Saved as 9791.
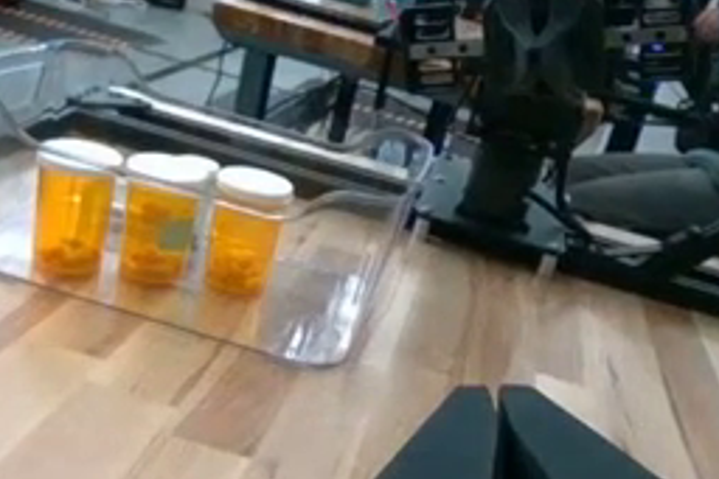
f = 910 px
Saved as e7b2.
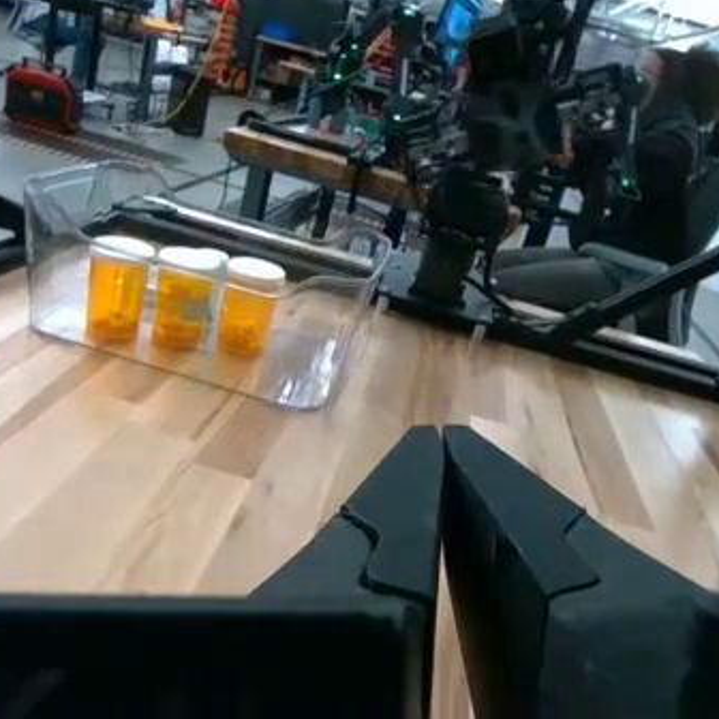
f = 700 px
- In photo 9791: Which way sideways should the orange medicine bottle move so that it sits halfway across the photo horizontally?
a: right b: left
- a
